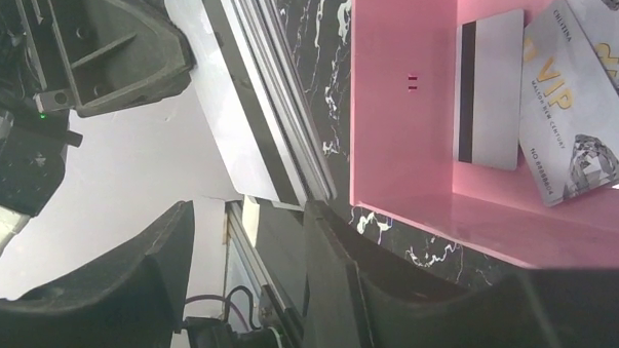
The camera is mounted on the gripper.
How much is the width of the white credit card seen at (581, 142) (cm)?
4.5 cm.
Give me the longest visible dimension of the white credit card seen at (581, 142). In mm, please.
82 mm.
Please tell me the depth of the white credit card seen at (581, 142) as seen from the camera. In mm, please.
199 mm.
